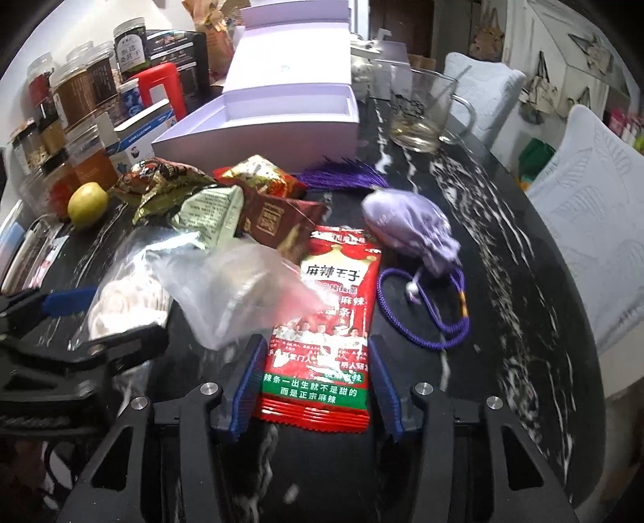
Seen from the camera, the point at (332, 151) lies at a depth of 8.3 in.
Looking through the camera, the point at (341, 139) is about 7.9 in away.
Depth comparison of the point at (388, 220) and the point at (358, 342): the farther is the point at (388, 220).
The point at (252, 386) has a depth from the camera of 3.5 in.
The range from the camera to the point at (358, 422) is 4.0 in.
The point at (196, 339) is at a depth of 5.2 in.
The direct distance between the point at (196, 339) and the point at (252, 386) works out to 2.5 in.
